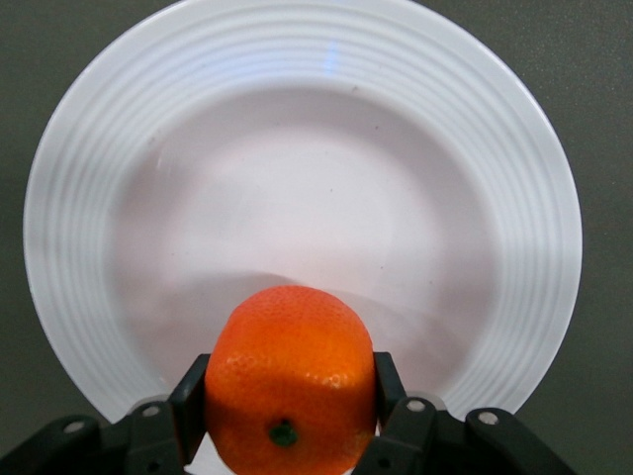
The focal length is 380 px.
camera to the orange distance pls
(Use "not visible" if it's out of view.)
12.4cm or so.
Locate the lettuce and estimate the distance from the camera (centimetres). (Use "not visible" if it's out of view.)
not visible
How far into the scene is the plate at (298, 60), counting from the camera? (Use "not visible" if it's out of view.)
That's 13.4cm.
